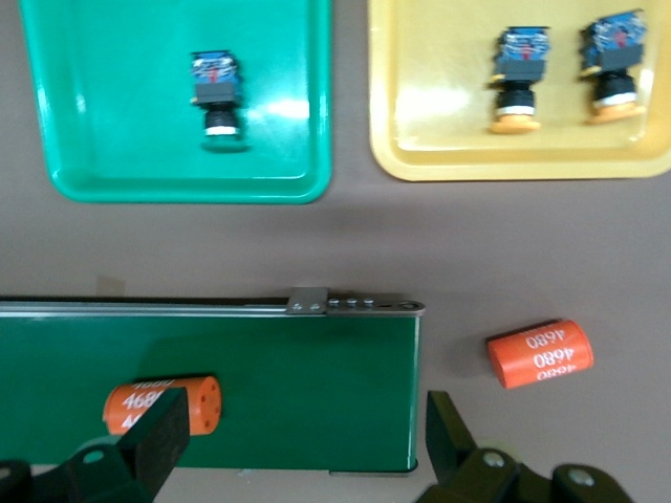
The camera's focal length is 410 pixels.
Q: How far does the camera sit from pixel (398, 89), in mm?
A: 352 millimeters
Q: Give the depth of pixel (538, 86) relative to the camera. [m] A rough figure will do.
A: 0.35 meters
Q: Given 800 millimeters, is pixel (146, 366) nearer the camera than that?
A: yep
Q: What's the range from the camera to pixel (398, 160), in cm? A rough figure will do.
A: 34 centimeters
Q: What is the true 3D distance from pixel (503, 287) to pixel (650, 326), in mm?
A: 152 millimeters
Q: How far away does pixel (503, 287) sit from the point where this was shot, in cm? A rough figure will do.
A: 39 centimeters
